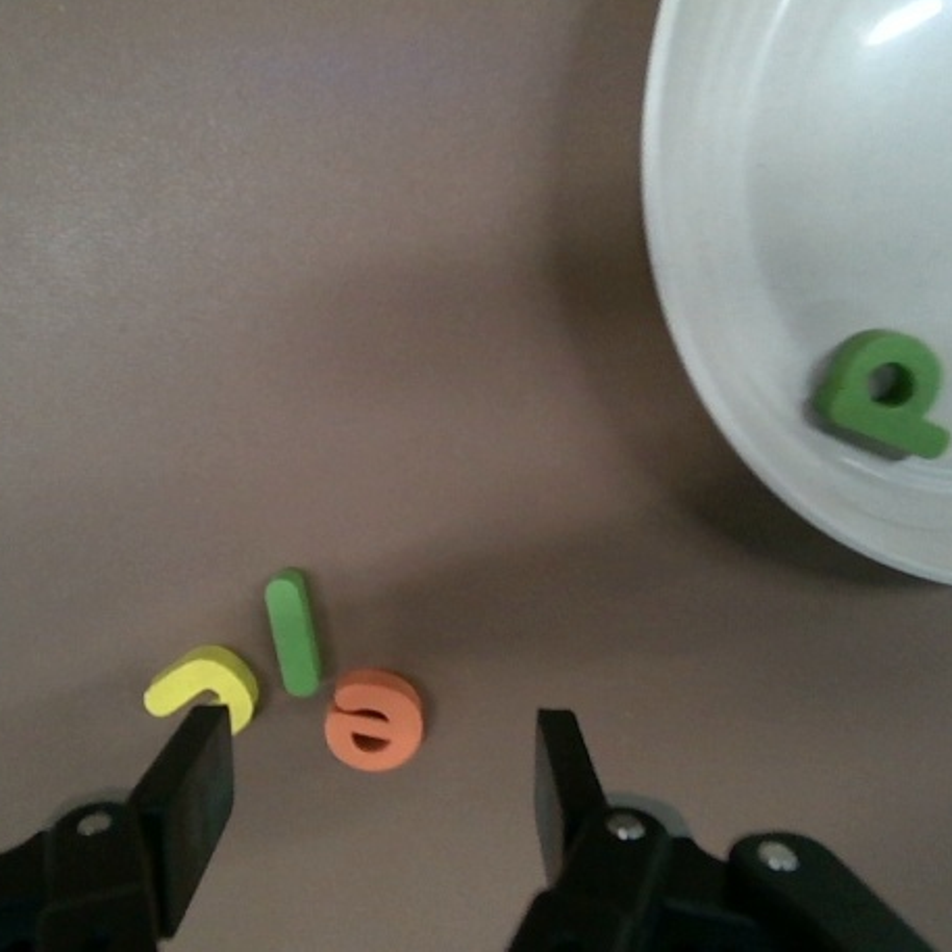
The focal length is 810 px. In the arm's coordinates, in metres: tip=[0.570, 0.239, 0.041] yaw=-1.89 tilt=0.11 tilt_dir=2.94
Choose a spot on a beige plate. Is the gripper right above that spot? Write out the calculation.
Beige plate: pixel (748, 223)
Where the gripper would land: (394, 644)
Offset right in the picture ≈ 0.082 m
Offset up in the picture ≈ 0.104 m
Picture right, in the arm's axes = (cos(yaw), sin(yaw)) = (cos(-1.89), sin(-1.89)) = (-0.314, -0.949)
Picture up, in the arm's axes = (-sin(yaw), cos(yaw)) = (0.949, -0.314)
Move = offset right × picture right + offset up × picture up = 0.082 × (-0.314, -0.949) + 0.104 × (0.949, -0.314) = (0.073, -0.110) m
Target = tip + move = (0.570, 0.239) + (0.073, -0.110) = (0.643, 0.129) m
Length of the move = √(0.073² + (-0.110)²) = 0.132 m
Lined up (within 0.02 m)? 0.132 ≥ 0.02, so no
